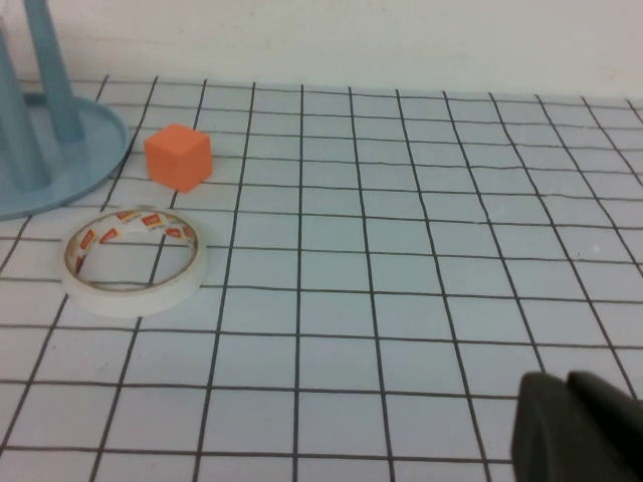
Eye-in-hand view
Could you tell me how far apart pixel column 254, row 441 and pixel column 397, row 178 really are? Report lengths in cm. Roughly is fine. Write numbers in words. twenty-seven centimetres
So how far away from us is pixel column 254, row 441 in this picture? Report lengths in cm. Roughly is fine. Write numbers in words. thirty-two centimetres
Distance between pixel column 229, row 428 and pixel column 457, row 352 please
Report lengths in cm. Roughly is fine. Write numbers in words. fourteen centimetres
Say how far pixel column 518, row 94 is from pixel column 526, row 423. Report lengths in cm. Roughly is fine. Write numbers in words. fifty-nine centimetres
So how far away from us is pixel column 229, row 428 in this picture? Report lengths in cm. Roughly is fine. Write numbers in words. thirty-two centimetres
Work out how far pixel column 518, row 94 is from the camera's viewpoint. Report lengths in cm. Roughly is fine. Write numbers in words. sixty-four centimetres
